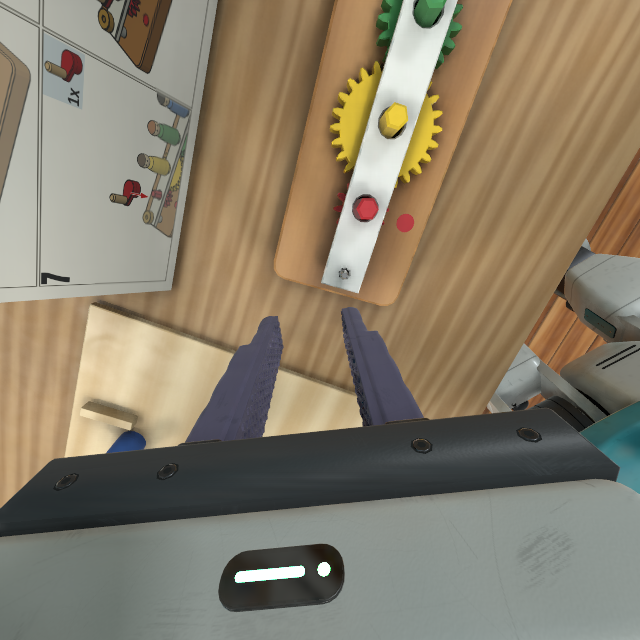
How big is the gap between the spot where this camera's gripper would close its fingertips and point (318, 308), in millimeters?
81

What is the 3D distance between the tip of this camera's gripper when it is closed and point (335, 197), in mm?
103

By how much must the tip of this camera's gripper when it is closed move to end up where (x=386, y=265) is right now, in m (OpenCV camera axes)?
(0.061, -0.051, 0.042)

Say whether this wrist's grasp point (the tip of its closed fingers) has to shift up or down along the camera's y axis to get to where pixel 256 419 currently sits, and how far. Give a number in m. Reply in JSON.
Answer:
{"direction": "down", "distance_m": 0.034}

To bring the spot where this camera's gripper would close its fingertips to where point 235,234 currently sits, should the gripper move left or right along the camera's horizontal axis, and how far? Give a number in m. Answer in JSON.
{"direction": "left", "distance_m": 0.068}

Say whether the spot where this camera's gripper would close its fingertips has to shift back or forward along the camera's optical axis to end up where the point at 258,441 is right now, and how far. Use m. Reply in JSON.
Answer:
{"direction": "back", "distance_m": 0.132}

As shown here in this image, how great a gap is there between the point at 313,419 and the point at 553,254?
0.28 meters

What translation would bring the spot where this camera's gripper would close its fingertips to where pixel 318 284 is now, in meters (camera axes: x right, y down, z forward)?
(0.004, -0.035, 0.046)

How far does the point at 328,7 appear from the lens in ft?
0.70

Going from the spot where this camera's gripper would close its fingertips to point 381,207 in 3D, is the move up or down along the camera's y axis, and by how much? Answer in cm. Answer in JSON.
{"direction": "up", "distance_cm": 8.5}

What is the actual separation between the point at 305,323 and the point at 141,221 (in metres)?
0.16

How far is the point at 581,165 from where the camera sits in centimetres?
25.0

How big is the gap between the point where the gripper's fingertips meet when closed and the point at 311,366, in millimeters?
108

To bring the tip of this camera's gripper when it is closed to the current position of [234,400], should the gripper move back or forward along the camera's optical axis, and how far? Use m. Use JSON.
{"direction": "back", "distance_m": 0.095}

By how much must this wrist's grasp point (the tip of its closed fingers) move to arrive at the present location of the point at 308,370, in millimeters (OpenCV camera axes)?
(-6, 46, 101)

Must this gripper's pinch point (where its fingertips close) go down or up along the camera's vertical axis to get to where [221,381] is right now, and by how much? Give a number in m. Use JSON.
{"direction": "down", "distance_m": 0.020}

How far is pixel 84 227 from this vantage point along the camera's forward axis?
196 millimetres

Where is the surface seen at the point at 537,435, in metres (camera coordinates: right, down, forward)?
(0.048, 0.026, 0.067)

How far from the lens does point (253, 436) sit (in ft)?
0.38

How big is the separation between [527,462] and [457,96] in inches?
9.59
